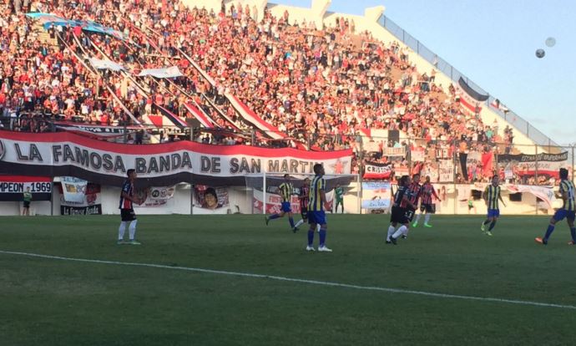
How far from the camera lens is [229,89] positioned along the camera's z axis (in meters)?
56.5

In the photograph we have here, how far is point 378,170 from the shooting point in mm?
53438

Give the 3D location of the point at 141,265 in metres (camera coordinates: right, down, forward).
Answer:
(-2.57, 1.62, 15.69)

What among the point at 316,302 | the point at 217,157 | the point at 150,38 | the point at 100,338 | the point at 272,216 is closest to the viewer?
the point at 100,338

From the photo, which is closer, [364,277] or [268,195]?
[364,277]

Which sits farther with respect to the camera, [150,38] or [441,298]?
[150,38]

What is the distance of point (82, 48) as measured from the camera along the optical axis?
5178 cm

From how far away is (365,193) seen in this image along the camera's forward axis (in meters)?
52.5

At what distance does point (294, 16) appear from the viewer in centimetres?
7262

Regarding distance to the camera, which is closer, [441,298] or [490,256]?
[441,298]

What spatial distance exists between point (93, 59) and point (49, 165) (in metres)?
10.8

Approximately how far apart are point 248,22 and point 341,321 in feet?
191

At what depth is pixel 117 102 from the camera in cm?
4906

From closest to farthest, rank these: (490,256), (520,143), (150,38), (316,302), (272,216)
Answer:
(316,302) < (490,256) < (272,216) < (150,38) < (520,143)

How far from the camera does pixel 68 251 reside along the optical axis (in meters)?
18.6

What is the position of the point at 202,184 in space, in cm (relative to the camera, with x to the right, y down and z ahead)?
(-452, 60, 4722)

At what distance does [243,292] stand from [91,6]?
48.7 metres

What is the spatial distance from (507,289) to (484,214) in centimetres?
4473

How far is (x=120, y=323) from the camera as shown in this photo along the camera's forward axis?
9.38 meters

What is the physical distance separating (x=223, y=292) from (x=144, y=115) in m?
38.9

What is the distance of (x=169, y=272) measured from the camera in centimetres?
1455

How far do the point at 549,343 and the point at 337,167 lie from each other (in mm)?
43693

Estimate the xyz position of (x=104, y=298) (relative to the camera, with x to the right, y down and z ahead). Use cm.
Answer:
(-230, 158, 1123)
